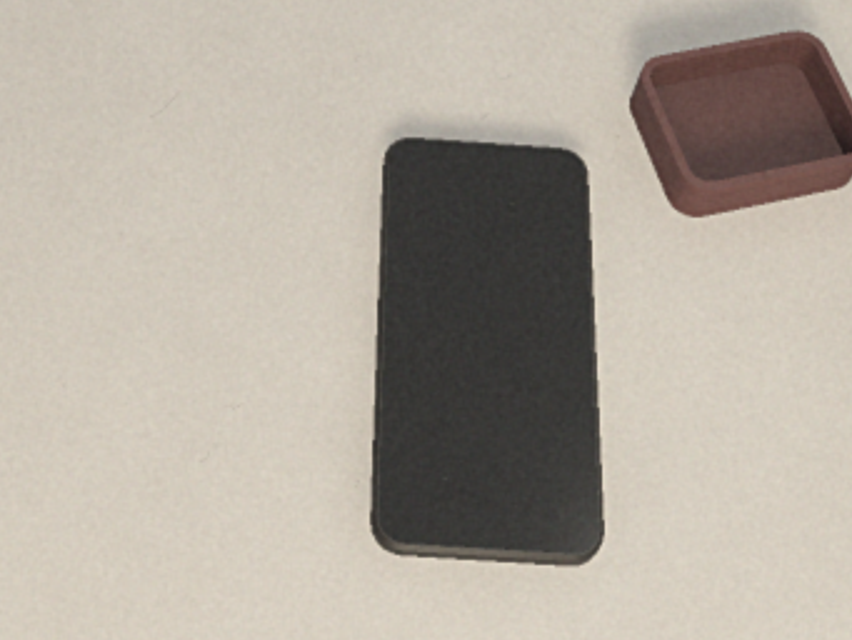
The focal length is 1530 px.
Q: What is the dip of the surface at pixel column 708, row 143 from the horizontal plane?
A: 0 deg
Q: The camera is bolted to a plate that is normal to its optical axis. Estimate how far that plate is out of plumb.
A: 63 deg
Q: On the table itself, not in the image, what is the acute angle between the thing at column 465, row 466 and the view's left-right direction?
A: 89 deg
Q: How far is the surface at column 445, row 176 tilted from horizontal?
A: 0 deg
